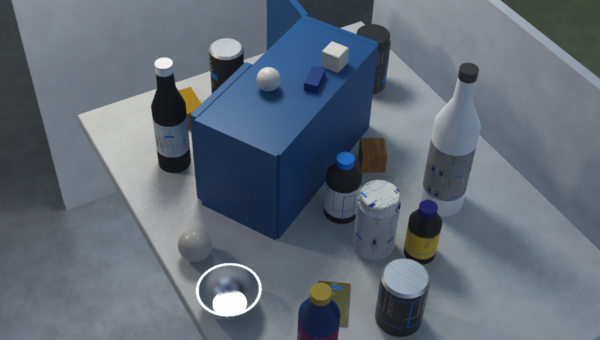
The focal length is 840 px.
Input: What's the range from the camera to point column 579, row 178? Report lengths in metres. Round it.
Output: It's roughly 1.5 m from the lens.
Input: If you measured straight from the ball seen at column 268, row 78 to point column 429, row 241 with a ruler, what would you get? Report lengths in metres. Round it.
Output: It's about 0.4 m.
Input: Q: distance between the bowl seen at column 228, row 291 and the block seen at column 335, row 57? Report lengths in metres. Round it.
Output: It comes to 0.4 m.
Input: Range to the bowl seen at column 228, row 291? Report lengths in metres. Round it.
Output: Roughly 1.4 m from the viewpoint.
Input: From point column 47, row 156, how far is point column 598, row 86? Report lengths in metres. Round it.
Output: Around 1.6 m.
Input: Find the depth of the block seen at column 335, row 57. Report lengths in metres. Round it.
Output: Roughly 1.4 m from the viewpoint.
